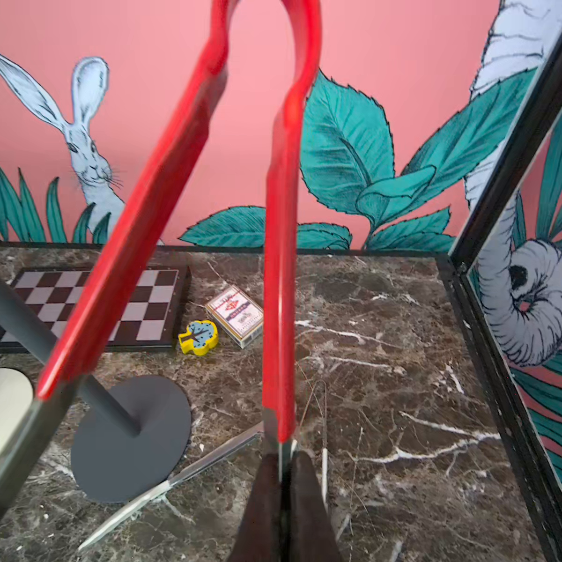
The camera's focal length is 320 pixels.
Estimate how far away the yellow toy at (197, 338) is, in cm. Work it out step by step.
True size ≈ 5.8 cm
Edges: (178, 339), (218, 337)
Size in the image = sqrt((218 - 178)^2 + (339 - 337)^2) = 40 px
Distance = focal length * true size / size in the image = 320 * 5.8 / 40 = 46.4 cm
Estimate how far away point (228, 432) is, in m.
0.391
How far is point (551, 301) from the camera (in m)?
0.418
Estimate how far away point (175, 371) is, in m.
0.442
